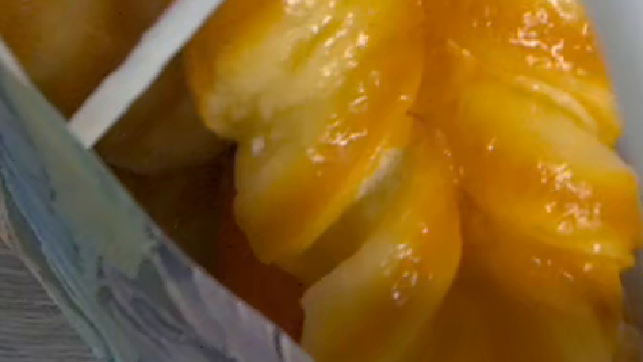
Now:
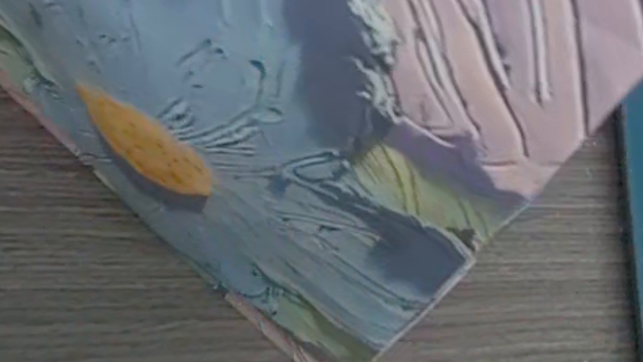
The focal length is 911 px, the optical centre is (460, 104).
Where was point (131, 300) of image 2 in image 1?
out of view
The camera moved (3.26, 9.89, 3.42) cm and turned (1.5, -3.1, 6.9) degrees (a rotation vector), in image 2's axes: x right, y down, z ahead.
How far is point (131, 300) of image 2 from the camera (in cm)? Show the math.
Same point in image 1: out of view, so can't triangulate
Estimated depth ≈ 30.1 cm
